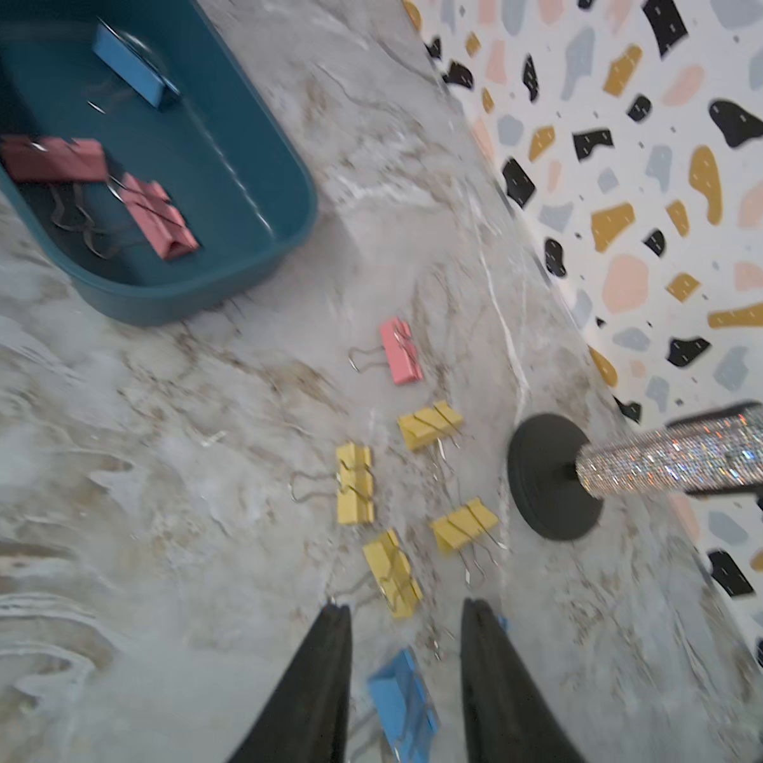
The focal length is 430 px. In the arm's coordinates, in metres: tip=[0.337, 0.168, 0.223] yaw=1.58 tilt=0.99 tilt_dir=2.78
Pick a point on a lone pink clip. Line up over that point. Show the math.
Lone pink clip: at (400, 349)
Going straight down, the gripper lands at: (243, 599)
Gap right in the image ~ 0.093 m
Gap up in the image ~ 0.175 m
Image right, in the arm's axes = (cos(yaw), sin(yaw)) = (cos(1.58), sin(1.58)) = (-0.009, 1.000)
Image up, in the arm's axes = (-sin(yaw), cos(yaw)) = (-1.000, -0.009)
Move = gap right * image right + gap up * image up = 0.093 * (-0.009, 1.000) + 0.175 * (-1.000, -0.009) = (-0.176, 0.091) m
Goal = tip + move = (0.337, 0.168) + (-0.176, 0.091) = (0.161, 0.259) m
Distance to move = sqrt((-0.176)**2 + 0.091**2) = 0.198 m
Lined up before the move (within 0.02 m)? 0.198 >= 0.02, so no
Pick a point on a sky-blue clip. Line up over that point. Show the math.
Sky-blue clip: at (400, 699)
Going straight down, the gripper lands at: (243, 599)
Gap right in the image ~ 0.098 m
Gap up in the image ~ -0.052 m
Image right, in the arm's axes = (cos(yaw), sin(yaw)) = (cos(1.58), sin(1.58)) = (-0.009, 1.000)
Image up, in the arm's axes = (-sin(yaw), cos(yaw)) = (-1.000, -0.009)
Move = gap right * image right + gap up * image up = 0.098 * (-0.009, 1.000) + (-0.052) * (-1.000, -0.009) = (0.051, 0.098) m
Goal = tip + move = (0.337, 0.168) + (0.051, 0.098) = (0.388, 0.266) m
Distance to move = sqrt(0.051**2 + 0.098**2) = 0.110 m
Lined up before the move (within 0.02 m)? 0.110 >= 0.02, so no
